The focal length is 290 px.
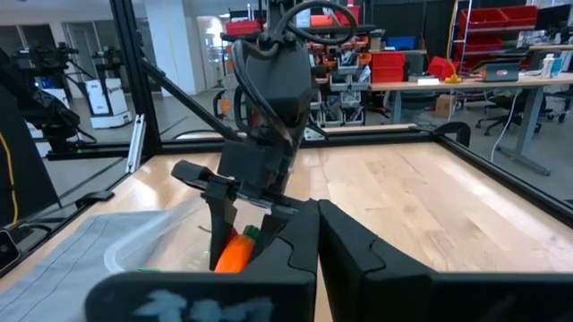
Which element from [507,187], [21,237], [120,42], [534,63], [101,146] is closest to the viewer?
[21,237]

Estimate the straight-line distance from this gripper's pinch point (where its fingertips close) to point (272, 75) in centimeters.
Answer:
17.9

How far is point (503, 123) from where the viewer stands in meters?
2.95

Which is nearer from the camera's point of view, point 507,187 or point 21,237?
point 21,237

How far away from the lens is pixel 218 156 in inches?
26.94

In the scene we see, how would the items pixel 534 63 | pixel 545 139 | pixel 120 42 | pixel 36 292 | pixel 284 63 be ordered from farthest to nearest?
pixel 545 139, pixel 534 63, pixel 120 42, pixel 36 292, pixel 284 63

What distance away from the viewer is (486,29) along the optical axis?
10.328ft

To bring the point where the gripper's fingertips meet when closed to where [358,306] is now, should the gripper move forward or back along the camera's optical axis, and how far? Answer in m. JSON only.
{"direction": "back", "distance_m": 0.048}

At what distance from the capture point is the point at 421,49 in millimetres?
3341

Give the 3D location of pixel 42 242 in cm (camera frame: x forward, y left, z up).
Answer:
(40.0, 34.0, -11.2)

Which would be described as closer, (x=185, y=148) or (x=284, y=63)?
(x=284, y=63)

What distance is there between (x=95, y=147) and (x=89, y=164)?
263.3cm

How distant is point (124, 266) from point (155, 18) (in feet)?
16.61

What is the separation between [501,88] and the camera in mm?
1912

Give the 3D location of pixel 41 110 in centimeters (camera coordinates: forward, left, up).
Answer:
(63.2, 54.0, 11.2)

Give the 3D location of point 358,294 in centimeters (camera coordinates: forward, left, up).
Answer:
(6.1, -1.5, -2.8)

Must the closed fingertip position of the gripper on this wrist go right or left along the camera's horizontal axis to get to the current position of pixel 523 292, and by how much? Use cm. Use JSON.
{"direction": "right", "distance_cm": 1.8}

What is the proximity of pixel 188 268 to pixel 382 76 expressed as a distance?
204.1 cm

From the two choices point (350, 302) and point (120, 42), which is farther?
point (120, 42)

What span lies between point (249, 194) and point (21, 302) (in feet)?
0.81

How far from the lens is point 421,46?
3344mm

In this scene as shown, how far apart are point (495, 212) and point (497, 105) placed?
317.2cm

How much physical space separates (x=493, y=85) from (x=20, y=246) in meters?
2.35

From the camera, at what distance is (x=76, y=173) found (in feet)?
8.78

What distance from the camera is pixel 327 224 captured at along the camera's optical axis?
0.08 m

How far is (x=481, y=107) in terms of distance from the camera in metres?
3.47

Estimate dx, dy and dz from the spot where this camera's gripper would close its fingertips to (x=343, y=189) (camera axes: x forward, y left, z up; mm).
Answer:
(390, -83, -28)
